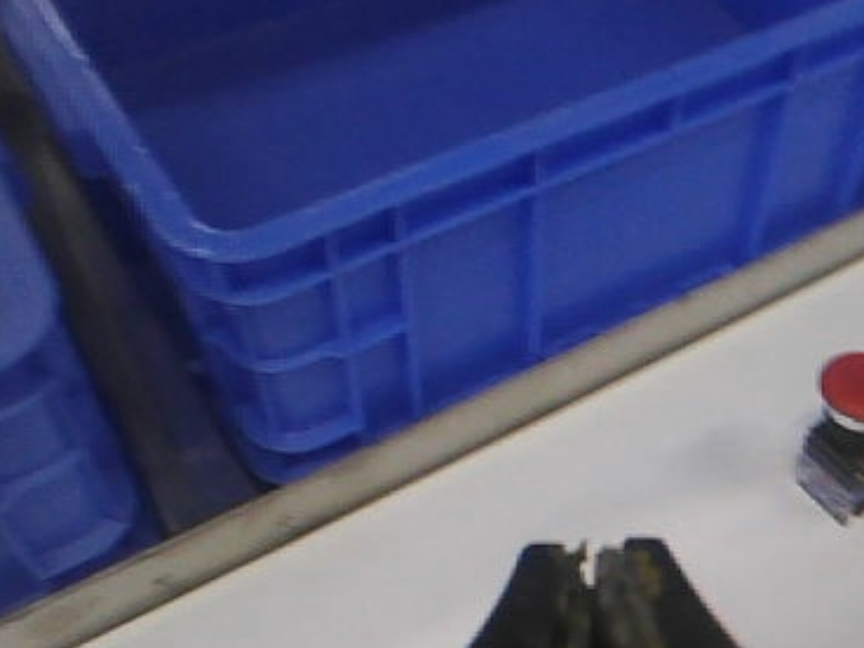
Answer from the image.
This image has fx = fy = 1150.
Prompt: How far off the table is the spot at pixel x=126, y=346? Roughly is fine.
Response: ~0.06 m

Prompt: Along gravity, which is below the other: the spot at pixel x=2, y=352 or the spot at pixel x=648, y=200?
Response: The spot at pixel x=648, y=200

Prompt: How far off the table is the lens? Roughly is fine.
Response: ~0.43 m

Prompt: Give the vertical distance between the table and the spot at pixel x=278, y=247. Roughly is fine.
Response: ~0.18 m

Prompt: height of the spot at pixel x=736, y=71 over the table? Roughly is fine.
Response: ~0.17 m

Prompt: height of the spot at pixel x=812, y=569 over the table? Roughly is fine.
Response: ~0.00 m

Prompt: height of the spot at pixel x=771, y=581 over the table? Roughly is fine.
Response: ~0.00 m

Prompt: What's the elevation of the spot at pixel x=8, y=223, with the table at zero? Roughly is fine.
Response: ~0.18 m

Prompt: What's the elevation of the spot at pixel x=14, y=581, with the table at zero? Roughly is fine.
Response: ~0.07 m

